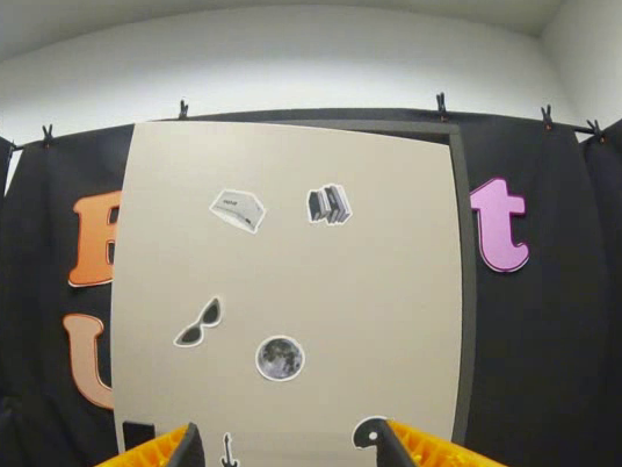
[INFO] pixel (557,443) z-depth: 71.0 centimetres
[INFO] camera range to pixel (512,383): 79.3 centimetres
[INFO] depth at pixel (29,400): 77.2 centimetres
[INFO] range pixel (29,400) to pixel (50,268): 45.8 centimetres
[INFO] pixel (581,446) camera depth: 68.6 centimetres
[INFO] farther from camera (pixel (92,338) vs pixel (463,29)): Pixel (463,29)
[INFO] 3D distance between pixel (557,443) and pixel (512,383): 27.4 centimetres
